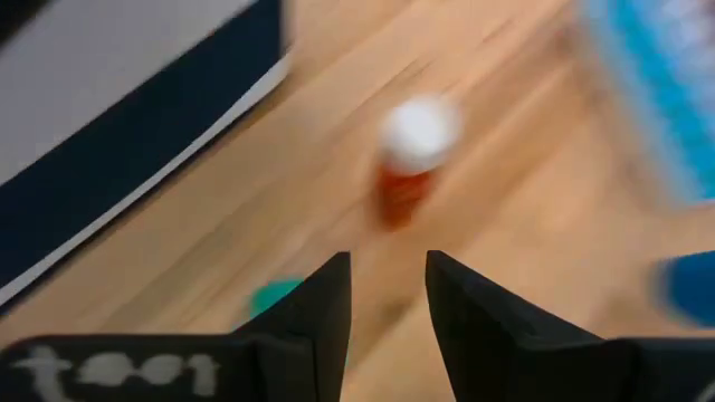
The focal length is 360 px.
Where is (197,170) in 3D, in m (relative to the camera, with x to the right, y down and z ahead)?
(-0.117, -0.025, 0.259)

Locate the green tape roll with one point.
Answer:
[272,296]

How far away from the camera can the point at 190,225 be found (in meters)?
0.246

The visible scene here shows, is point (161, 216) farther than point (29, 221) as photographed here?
Yes

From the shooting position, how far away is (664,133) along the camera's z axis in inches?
9.99

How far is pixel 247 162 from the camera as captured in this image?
26.3 centimetres

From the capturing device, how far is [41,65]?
13.2 cm

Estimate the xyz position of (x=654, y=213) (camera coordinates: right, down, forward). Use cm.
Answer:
(22.0, 0.7, 26.8)

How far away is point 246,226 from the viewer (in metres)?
0.248

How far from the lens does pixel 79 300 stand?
0.227m

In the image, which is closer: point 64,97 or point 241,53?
point 64,97

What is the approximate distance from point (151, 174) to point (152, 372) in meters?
0.234

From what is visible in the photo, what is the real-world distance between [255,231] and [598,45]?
12.20 inches

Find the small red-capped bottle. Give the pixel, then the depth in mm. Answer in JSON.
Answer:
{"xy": [412, 151], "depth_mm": 157}

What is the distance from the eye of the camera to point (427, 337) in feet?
0.758

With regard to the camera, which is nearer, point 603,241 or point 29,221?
point 29,221

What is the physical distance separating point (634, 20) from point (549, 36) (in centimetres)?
6.0

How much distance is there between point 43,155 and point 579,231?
31.9 cm

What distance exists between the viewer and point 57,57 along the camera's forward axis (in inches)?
5.28
